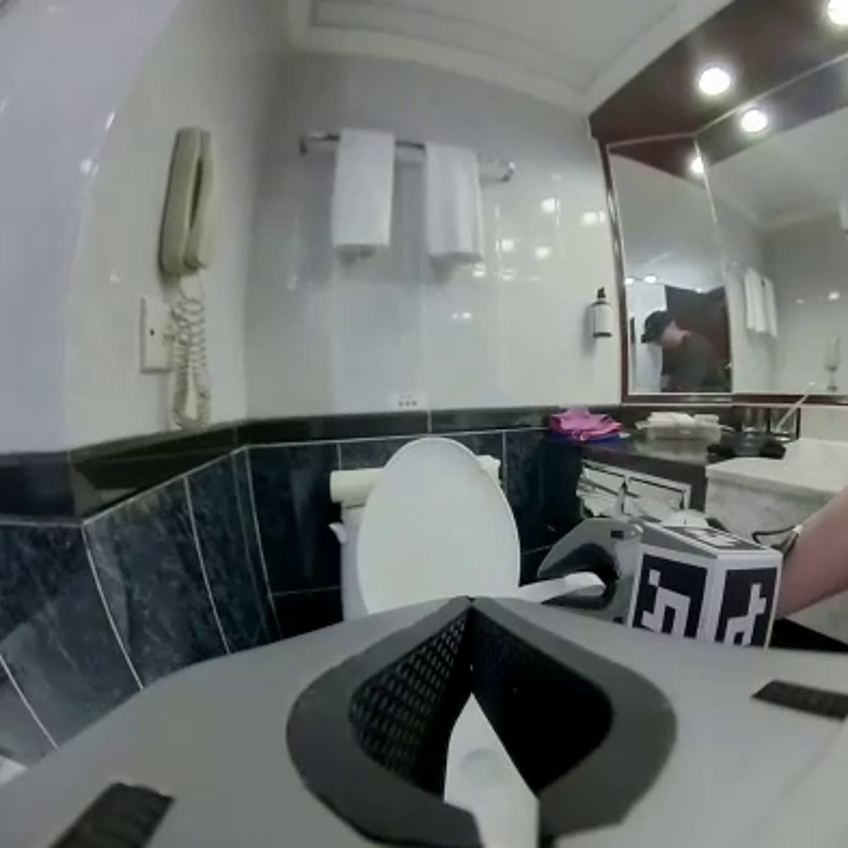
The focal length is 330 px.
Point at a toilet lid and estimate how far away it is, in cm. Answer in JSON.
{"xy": [436, 536], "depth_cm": 66.7}
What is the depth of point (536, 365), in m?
0.968
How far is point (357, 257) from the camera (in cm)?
75.3
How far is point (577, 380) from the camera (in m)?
1.030
